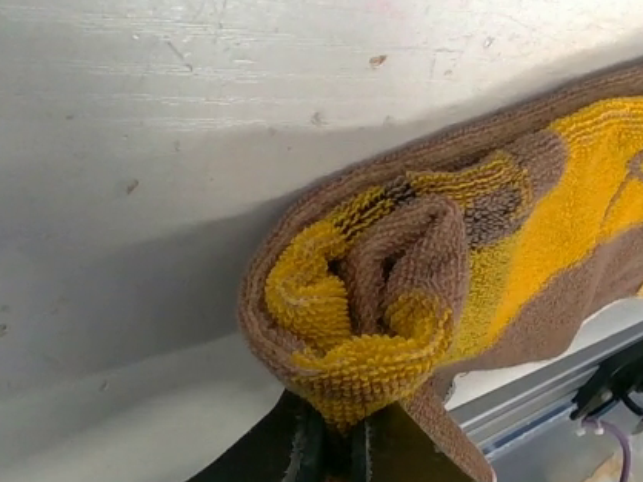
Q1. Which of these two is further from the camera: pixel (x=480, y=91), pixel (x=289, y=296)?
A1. pixel (x=480, y=91)

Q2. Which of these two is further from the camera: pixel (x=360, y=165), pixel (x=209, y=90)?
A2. pixel (x=360, y=165)

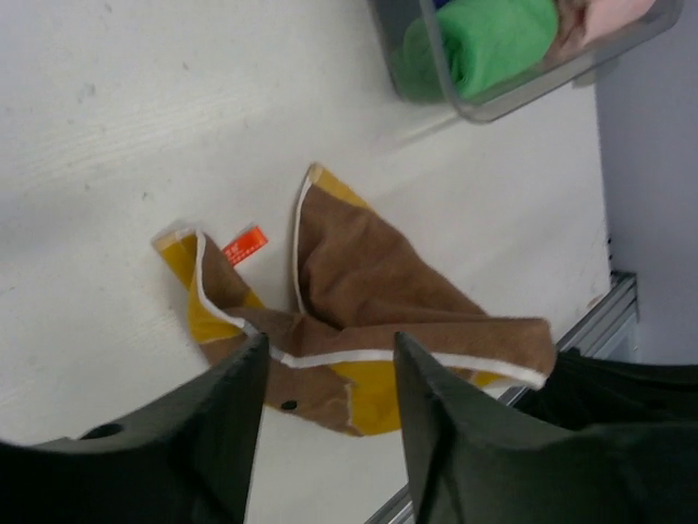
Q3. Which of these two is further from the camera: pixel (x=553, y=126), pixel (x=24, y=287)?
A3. pixel (x=553, y=126)

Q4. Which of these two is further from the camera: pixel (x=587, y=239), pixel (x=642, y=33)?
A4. pixel (x=587, y=239)

